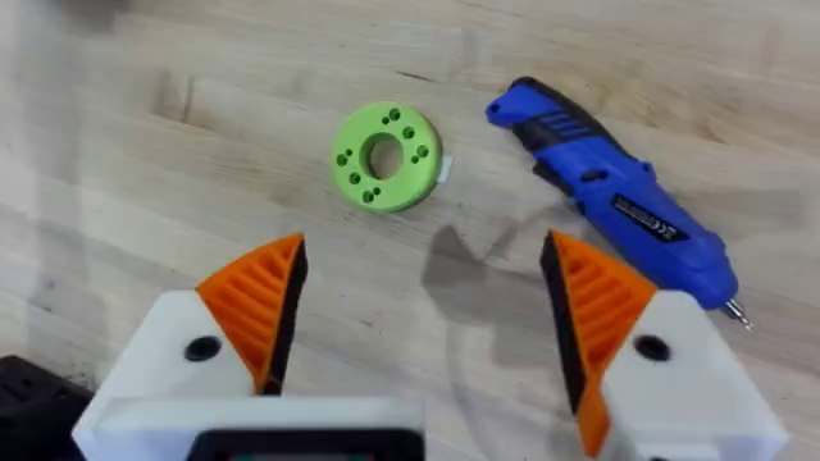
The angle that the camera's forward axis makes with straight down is 16°.
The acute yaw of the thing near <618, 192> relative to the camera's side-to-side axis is 46°.
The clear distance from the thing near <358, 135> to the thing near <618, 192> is 4.3 cm.
